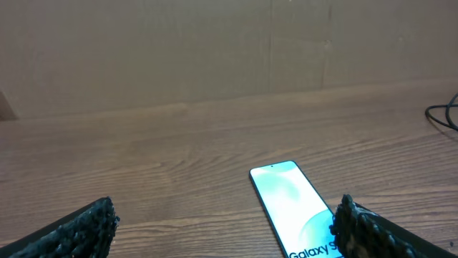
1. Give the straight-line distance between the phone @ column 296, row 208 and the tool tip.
21.9 centimeters
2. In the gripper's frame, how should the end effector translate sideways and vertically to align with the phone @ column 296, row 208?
right by 8.3 centimeters; down by 14.2 centimeters
